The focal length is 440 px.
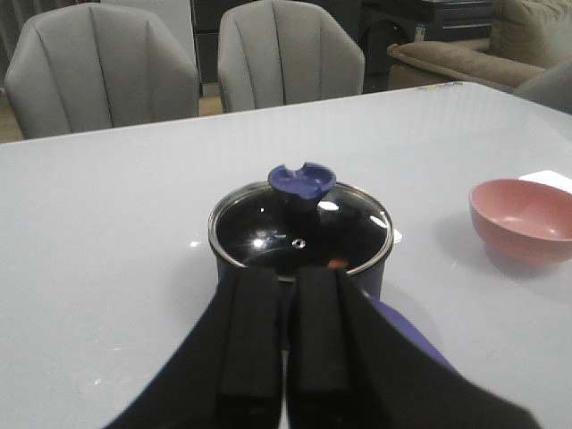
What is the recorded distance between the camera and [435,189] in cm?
64.4

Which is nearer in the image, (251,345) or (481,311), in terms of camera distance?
(251,345)

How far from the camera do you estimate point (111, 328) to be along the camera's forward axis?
0.413m

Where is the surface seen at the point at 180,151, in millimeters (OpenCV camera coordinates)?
(-183, -75, 761)

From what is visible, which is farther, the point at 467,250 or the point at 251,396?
the point at 467,250

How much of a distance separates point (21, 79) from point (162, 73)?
1.123 feet

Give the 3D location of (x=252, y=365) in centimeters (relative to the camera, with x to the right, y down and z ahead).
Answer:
(-0.6, 3.0, 7.8)

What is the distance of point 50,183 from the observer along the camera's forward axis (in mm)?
657

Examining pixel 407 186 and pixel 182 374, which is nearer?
pixel 182 374

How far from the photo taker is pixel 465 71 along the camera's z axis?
5.282 ft

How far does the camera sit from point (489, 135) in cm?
82.3

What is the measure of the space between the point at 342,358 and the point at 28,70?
1251 millimetres

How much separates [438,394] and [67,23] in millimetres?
1352

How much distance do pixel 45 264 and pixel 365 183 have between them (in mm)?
434

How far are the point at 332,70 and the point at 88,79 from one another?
2.358 feet

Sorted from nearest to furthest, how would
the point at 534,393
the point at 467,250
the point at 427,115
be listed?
the point at 534,393
the point at 467,250
the point at 427,115

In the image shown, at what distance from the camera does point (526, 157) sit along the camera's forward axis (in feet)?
2.423

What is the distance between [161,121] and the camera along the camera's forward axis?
50.69 inches

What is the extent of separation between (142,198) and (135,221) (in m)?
0.058

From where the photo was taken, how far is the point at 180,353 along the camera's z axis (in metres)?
0.079

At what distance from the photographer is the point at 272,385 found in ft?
0.244

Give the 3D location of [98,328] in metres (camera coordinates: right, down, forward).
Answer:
(-0.176, 0.125, 0.413)

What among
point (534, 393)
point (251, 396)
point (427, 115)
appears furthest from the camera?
point (427, 115)
